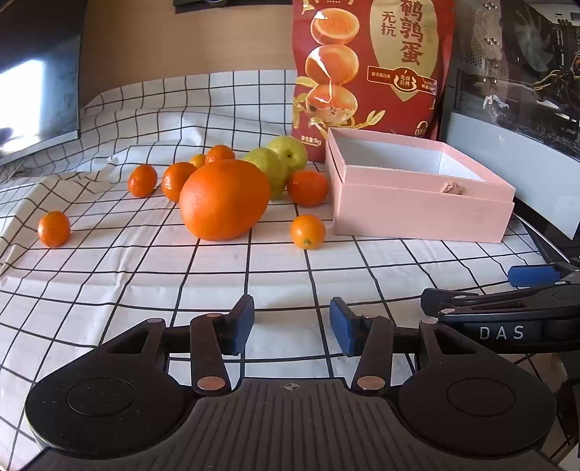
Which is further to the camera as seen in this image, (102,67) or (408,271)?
(102,67)

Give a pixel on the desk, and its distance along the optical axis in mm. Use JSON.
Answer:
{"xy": [109, 290], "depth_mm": 175}

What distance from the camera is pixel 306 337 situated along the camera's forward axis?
0.503 feet

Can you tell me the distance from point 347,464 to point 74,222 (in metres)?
0.376

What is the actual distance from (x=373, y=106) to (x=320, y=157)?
0.125 metres

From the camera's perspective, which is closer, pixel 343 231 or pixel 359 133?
pixel 343 231

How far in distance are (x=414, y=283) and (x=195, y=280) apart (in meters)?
0.167

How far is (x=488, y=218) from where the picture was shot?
227 mm

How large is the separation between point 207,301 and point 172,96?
45.0cm

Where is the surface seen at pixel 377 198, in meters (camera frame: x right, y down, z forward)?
(0.076, -0.036, 0.228)

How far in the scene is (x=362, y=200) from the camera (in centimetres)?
23.0

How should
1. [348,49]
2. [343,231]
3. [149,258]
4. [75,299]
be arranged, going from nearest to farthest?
1. [75,299]
2. [149,258]
3. [343,231]
4. [348,49]

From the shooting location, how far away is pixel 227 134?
43.2 cm

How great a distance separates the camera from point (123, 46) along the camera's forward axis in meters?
0.362

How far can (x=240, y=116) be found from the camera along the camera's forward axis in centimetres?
46.7

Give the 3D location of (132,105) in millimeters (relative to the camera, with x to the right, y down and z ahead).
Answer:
(-319, -267, 430)

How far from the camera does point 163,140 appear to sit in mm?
419

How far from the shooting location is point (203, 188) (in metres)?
0.202
